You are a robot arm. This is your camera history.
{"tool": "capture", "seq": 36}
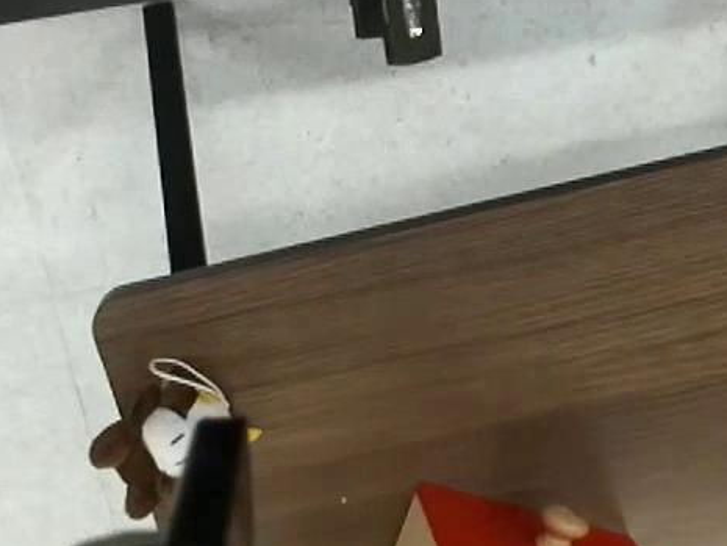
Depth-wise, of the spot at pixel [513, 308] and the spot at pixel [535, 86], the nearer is the spot at pixel [513, 308].
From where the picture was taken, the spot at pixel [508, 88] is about 119.6 cm away.
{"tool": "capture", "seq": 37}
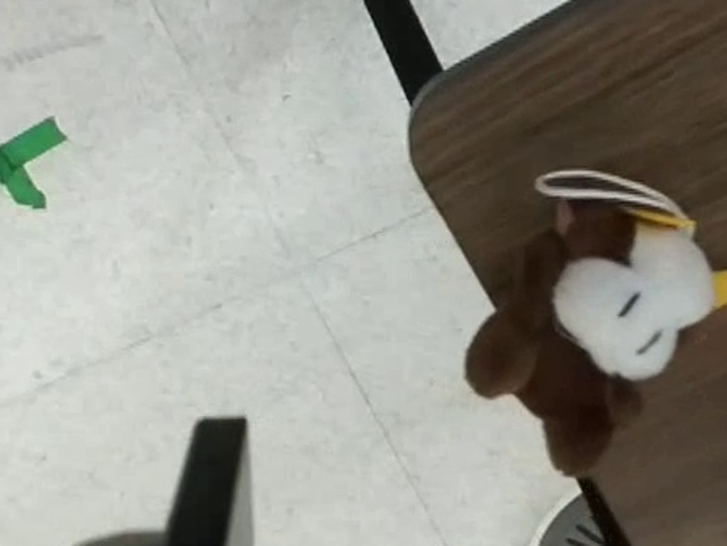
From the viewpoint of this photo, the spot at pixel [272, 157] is 101.9 cm away.
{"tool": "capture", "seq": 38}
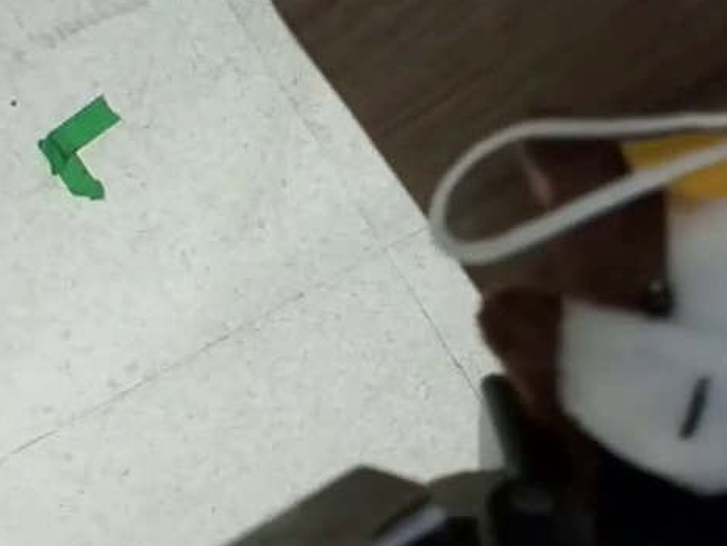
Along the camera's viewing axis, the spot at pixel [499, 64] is 16.2 cm out.
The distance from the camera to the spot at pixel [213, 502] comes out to 103.9 cm.
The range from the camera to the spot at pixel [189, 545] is 105.9 cm.
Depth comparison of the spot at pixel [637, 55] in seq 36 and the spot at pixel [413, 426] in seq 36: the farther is the spot at pixel [637, 55] in seq 36.
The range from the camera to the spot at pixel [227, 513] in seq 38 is 104.1 cm.
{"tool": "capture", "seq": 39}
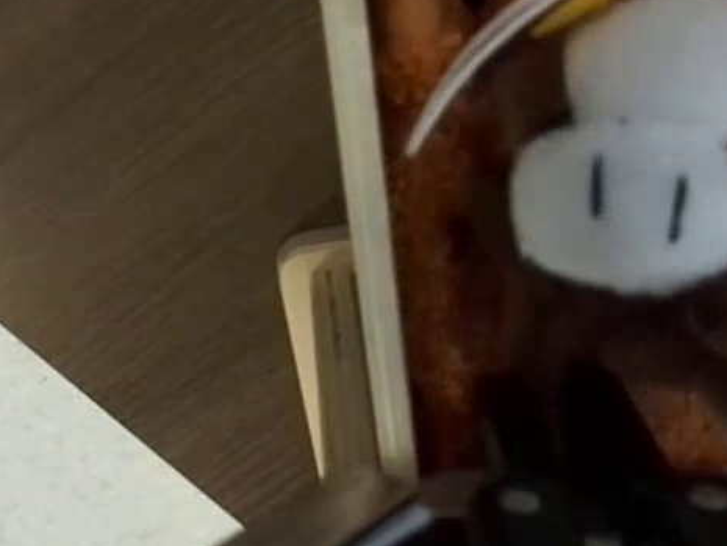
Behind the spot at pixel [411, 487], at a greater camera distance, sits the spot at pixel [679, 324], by 3.6 cm.
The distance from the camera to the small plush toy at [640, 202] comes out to 15.8 cm.
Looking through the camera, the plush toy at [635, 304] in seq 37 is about 27.1 cm away.
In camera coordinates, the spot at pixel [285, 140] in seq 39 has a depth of 25.7 cm.
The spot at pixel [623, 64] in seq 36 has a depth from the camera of 119.7 cm.
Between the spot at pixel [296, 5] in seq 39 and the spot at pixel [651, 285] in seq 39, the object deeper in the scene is the spot at pixel [296, 5] in seq 39.
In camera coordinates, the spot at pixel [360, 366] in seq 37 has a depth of 108.6 cm.
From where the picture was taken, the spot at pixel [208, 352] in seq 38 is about 98.3 cm away.
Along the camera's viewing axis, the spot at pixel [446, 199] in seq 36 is 122.9 cm out.
